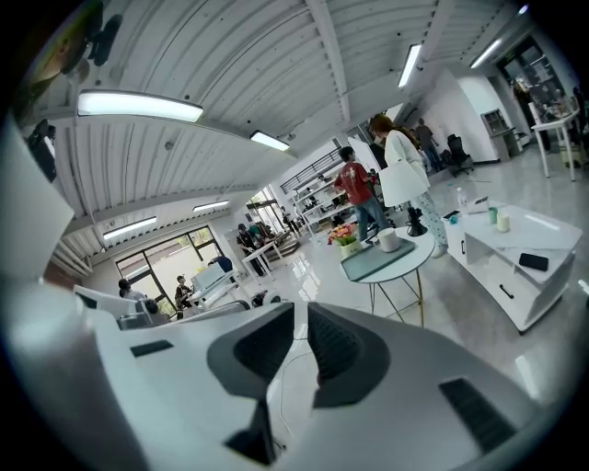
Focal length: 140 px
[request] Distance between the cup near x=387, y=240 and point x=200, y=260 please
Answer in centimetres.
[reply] 532.1 centimetres
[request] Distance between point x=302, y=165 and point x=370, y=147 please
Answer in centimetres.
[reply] 313.7 centimetres
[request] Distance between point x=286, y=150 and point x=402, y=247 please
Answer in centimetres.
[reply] 395.5 centimetres
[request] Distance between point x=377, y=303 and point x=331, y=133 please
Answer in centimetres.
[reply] 433.1 centimetres
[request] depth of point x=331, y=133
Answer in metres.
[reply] 3.517 metres
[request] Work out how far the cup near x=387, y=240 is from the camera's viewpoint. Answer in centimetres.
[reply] 56.6 centimetres
